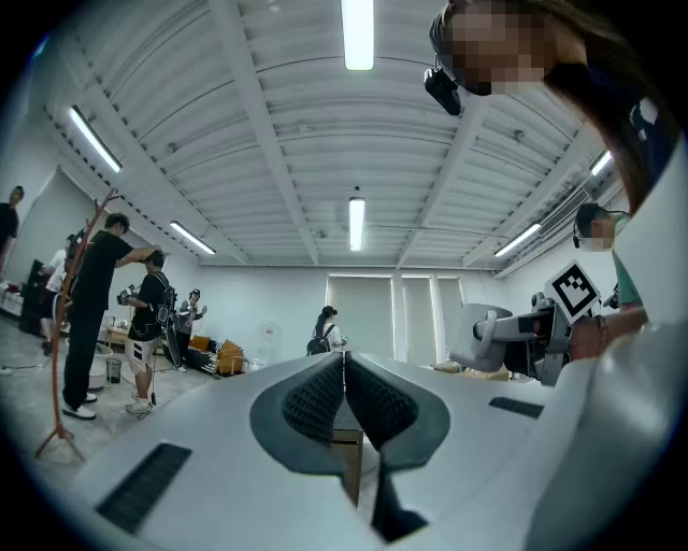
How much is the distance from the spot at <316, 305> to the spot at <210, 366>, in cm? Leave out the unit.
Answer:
289.0
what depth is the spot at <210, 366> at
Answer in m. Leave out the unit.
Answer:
2.661
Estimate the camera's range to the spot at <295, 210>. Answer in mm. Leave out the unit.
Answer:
2388
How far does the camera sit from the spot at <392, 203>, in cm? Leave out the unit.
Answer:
244.0
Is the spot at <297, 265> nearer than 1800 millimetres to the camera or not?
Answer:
no
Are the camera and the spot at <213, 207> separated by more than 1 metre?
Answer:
yes
